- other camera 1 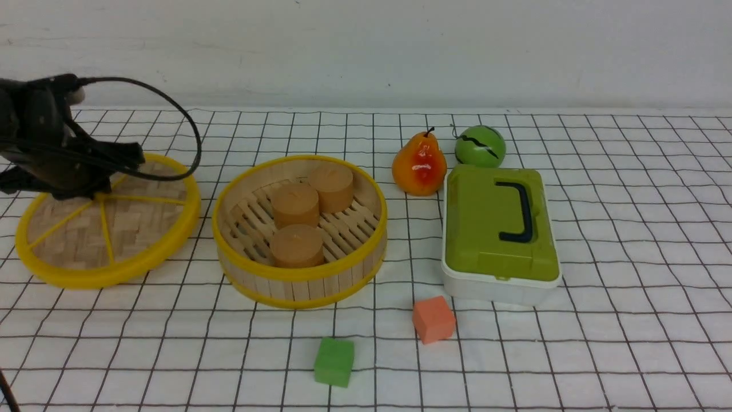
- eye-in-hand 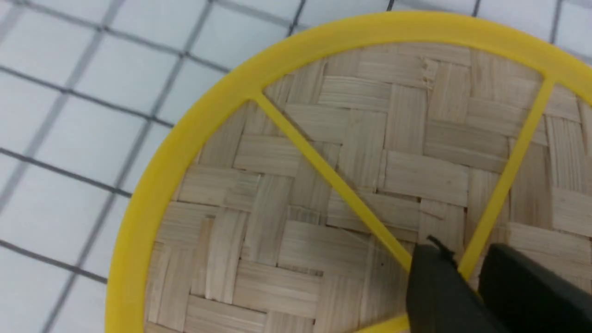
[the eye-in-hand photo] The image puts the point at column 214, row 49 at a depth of 232 mm.
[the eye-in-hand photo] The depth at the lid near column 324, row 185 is 141 mm.
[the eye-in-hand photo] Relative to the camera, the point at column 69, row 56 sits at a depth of 226 mm.
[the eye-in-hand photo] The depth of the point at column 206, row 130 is 149 mm.
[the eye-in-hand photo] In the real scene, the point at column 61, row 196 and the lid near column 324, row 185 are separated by 140 mm, point to point.
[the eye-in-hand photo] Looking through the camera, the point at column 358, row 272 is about 132 mm away.
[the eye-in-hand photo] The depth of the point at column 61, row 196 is 205 mm.
